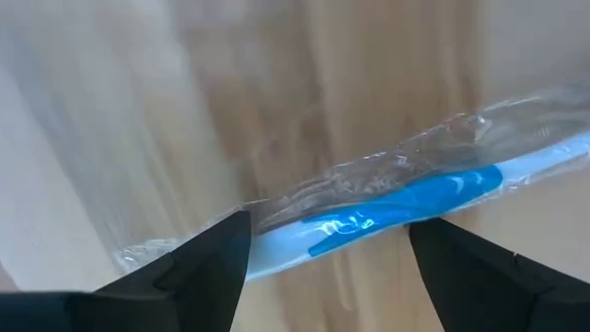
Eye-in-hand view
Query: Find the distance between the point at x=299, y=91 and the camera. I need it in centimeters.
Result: 9 centimeters
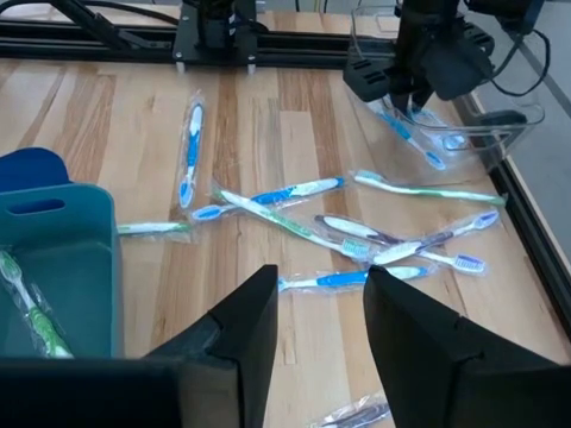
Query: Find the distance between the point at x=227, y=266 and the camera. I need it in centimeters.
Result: 40 centimeters
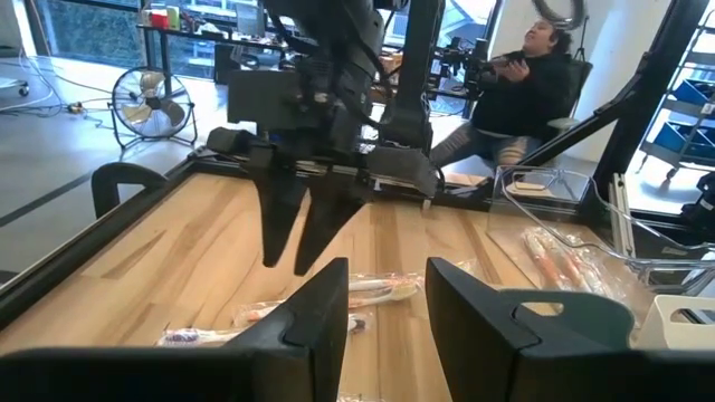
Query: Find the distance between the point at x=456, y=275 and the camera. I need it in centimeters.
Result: 9 centimeters
